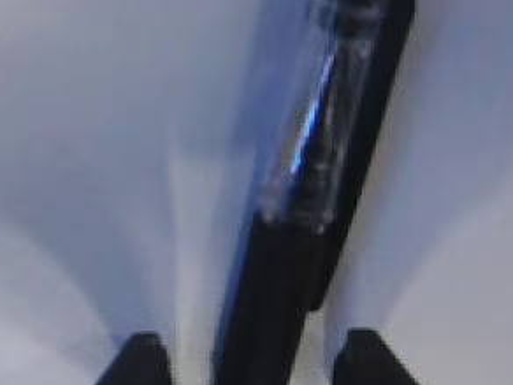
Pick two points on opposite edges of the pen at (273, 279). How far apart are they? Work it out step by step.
Physical span: about 1.2 cm
Opposite edges: (239, 270), (326, 293)
Span in pixels = sqrt((326 - 239)^2 + (293 - 270)^2) = 90 px
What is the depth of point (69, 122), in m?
0.113
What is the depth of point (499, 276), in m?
0.124
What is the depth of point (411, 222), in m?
0.120
